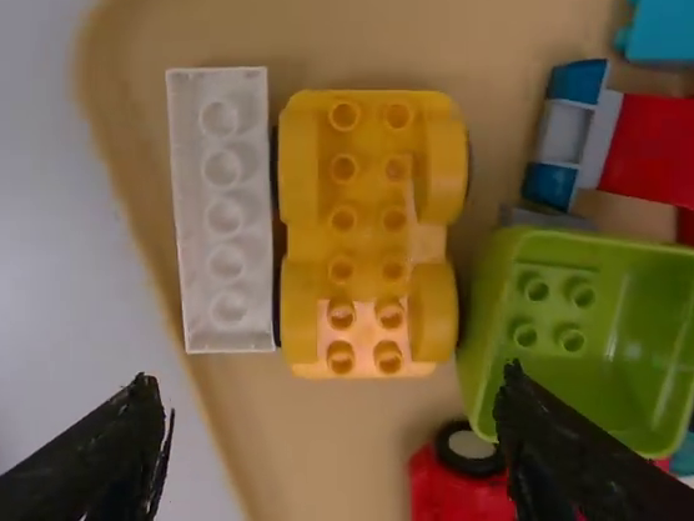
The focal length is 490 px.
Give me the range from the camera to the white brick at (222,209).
around 16.3 centimetres
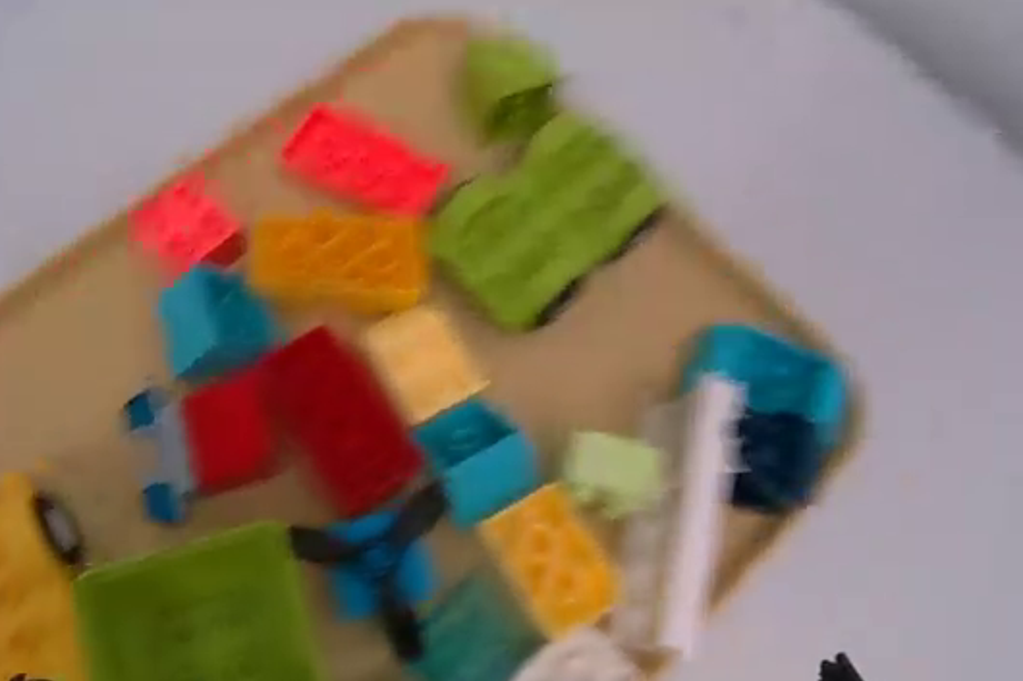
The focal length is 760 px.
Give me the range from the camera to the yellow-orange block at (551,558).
around 26.4 centimetres
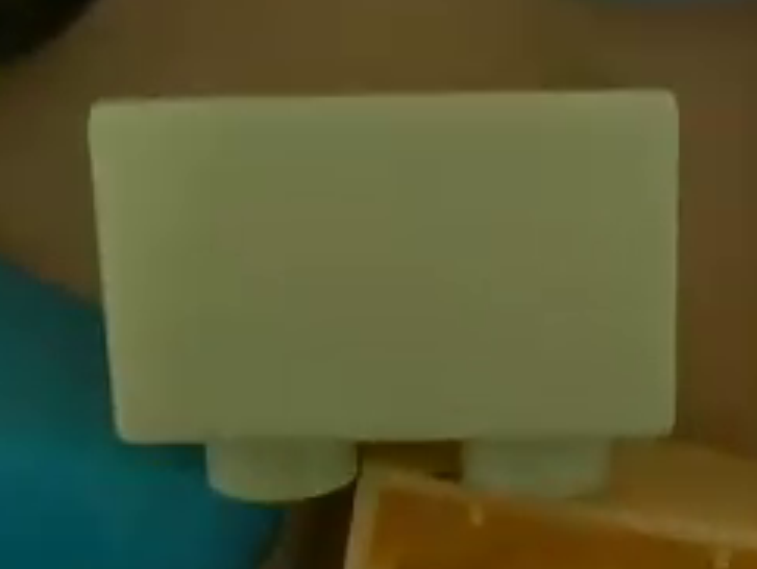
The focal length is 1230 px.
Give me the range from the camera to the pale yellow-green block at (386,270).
around 6.8 centimetres
